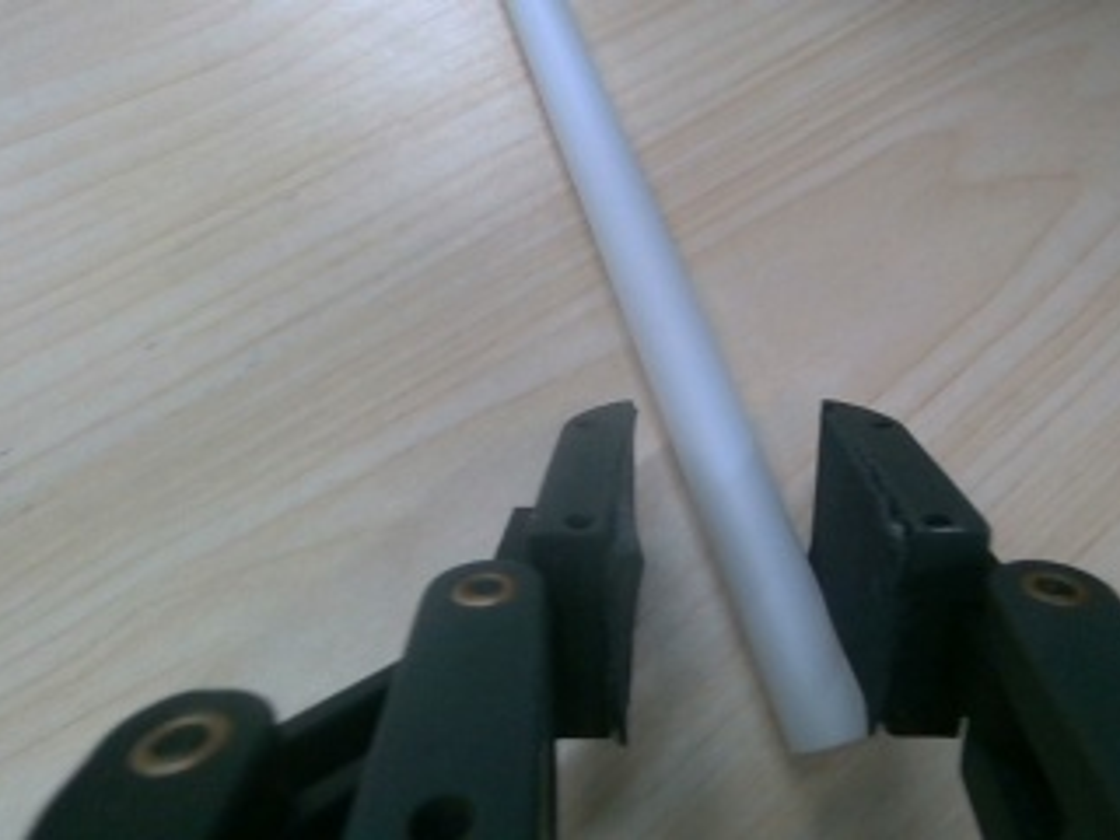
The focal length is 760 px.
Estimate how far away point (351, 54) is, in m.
0.155
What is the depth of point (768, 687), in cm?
10.4
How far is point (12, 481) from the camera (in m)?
0.116
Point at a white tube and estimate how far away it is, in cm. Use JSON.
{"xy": [806, 673], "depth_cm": 9.8}
